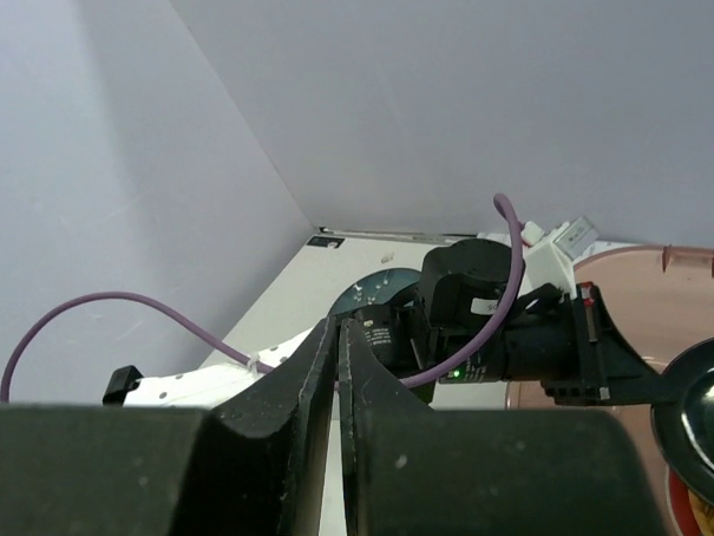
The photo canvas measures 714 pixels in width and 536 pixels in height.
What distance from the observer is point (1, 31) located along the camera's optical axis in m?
0.695

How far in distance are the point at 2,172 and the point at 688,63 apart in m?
0.947

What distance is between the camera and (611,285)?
51.2 centimetres

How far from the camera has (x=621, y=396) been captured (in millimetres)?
368

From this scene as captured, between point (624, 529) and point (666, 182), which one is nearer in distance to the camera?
point (624, 529)

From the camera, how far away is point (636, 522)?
0.029m

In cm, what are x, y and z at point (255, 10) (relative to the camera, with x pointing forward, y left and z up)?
(79.1, 17.3, 44.0)

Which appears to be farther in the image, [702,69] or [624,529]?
[702,69]

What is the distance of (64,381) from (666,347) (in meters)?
0.936

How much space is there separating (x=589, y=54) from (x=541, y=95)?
0.080 m

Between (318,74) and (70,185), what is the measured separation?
18.44 inches

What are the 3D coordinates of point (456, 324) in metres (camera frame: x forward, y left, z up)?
(0.340, -0.073, -0.041)

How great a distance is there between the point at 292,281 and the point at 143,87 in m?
0.477

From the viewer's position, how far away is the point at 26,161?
73.6 cm

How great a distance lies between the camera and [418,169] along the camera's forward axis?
858 millimetres

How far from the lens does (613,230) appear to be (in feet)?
2.378

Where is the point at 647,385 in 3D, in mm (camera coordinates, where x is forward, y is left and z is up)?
(377, -241, -97)

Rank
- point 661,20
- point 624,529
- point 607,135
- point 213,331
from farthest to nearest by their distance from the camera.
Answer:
1. point 213,331
2. point 607,135
3. point 661,20
4. point 624,529

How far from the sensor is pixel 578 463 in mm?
31

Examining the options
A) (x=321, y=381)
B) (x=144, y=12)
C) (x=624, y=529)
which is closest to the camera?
(x=624, y=529)

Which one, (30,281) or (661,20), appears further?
(30,281)

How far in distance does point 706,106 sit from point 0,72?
3.175 ft

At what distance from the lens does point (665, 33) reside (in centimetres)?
50.7
